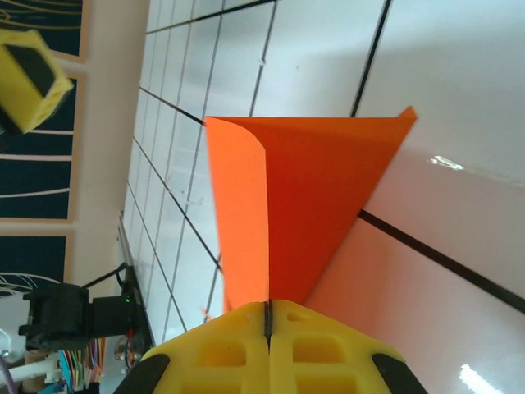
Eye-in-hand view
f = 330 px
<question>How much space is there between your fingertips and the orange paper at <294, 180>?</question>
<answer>5 cm</answer>
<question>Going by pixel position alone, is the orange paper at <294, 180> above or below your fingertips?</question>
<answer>above</answer>
